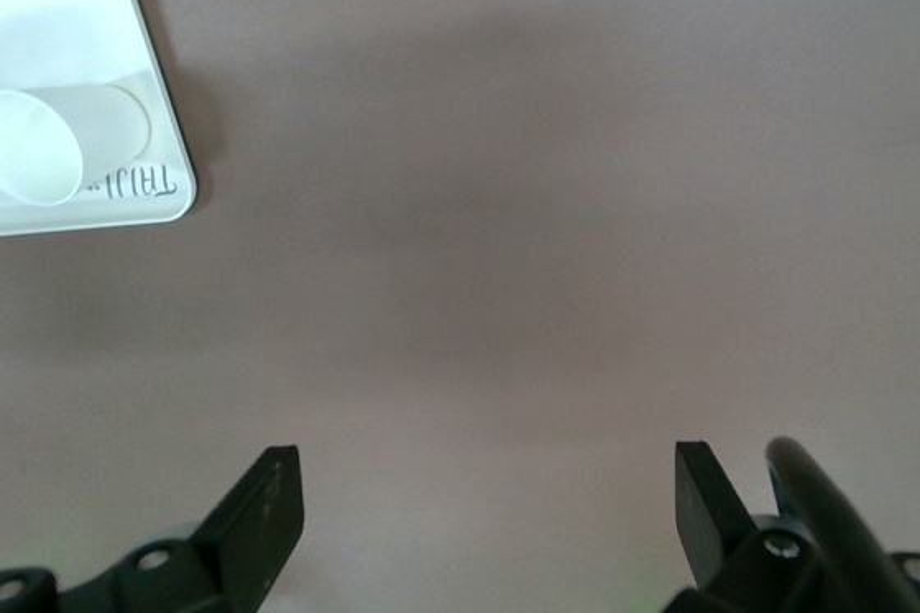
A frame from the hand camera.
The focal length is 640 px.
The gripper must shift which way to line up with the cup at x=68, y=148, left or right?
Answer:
That's left.
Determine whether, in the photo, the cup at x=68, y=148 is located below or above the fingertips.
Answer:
The cup at x=68, y=148 appears above the fingertips in the photo.
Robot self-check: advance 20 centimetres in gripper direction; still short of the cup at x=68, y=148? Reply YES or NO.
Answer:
YES
